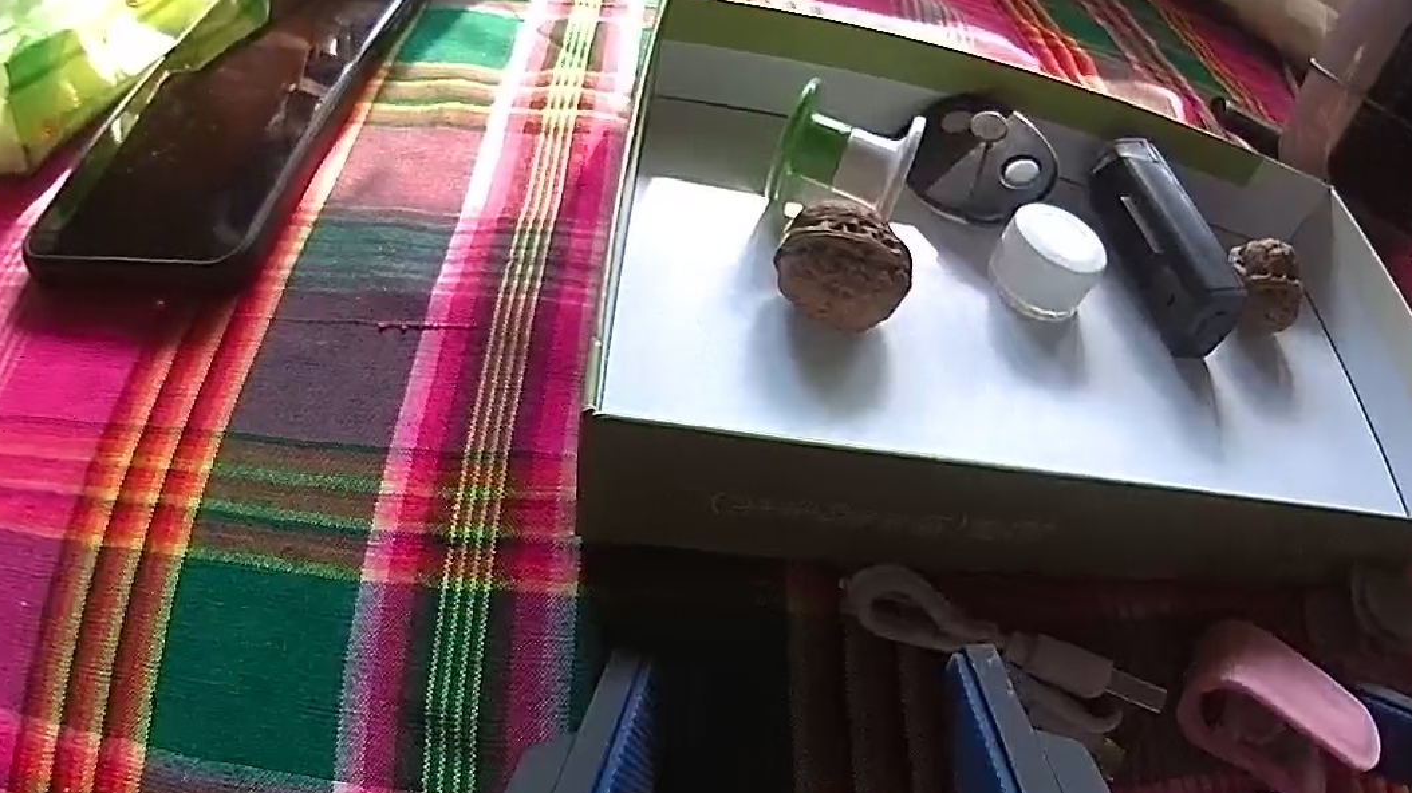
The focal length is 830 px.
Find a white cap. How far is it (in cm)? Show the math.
Location: (1048, 261)
Endpoints: (1001, 232), (1087, 294)
Apparent size = √((1087 - 1001)² + (294 - 232)²) = 106 px
Real size ≈ 2.6 cm
Depth = focal length × real size / apparent size = 830 × 2.6 / 106 = 20.4 cm
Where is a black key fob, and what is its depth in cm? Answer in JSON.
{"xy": [985, 158], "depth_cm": 20.9}
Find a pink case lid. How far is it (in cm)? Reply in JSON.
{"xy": [1280, 714], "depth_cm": 13.5}
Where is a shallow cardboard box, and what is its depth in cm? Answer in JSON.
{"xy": [1005, 507], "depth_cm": 13.4}
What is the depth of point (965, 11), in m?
0.315
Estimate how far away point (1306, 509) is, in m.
0.141
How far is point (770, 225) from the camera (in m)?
0.196
